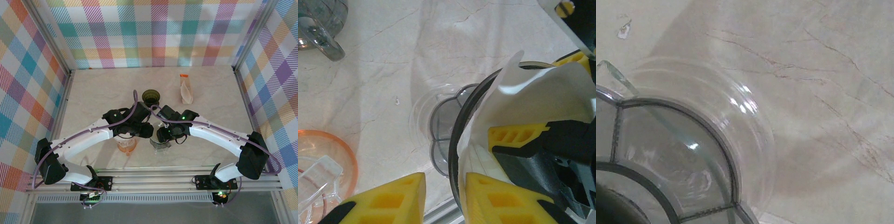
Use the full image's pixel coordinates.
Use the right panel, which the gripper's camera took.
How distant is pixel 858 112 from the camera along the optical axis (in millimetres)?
195

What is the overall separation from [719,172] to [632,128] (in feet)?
0.088

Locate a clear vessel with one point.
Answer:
(658, 171)

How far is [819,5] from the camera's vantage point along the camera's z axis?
0.189 meters

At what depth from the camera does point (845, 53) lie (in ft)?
0.628

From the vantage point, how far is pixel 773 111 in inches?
7.74

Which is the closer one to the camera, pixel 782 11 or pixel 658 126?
pixel 658 126

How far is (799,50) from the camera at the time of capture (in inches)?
7.56

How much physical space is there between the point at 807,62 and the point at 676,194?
116 mm

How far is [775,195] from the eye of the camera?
0.203 m

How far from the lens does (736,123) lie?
0.650ft

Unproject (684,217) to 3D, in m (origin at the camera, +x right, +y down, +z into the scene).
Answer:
(-0.017, 0.030, 0.102)

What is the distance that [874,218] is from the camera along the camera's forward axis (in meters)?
0.202

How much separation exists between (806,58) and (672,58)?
70mm

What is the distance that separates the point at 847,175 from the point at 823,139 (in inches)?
0.92

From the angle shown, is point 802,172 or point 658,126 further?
point 802,172

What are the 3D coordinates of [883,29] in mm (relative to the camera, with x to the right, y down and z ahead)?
(67, -40, 189)
